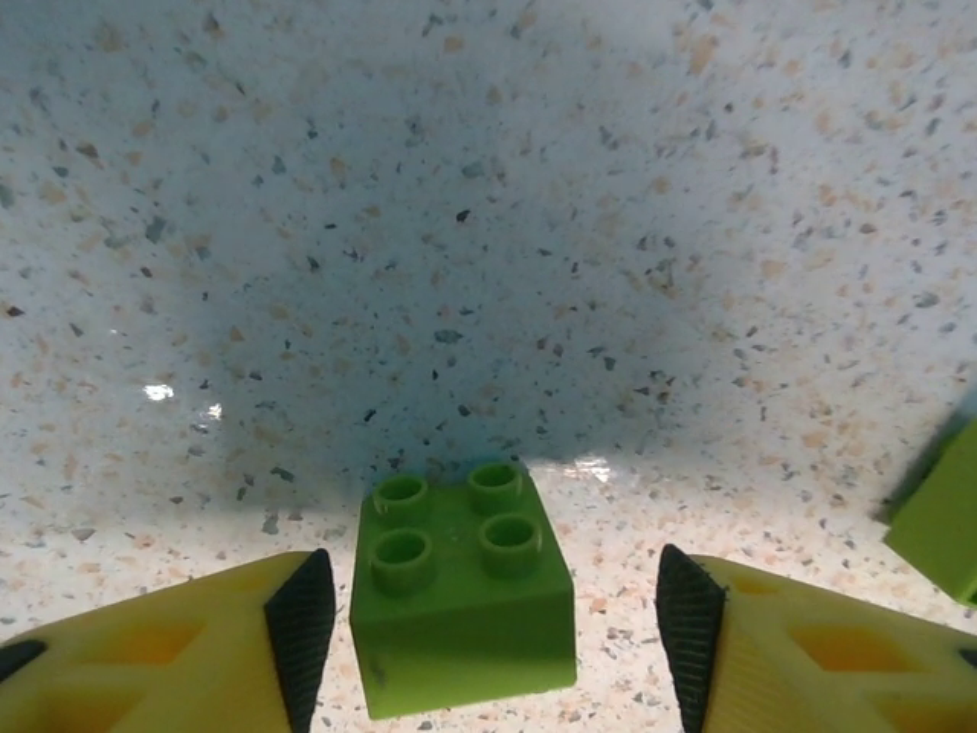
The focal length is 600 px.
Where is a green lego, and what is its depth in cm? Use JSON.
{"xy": [463, 587], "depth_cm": 8.4}
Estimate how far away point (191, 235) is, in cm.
9.0
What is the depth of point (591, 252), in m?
0.099
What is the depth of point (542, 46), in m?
0.087
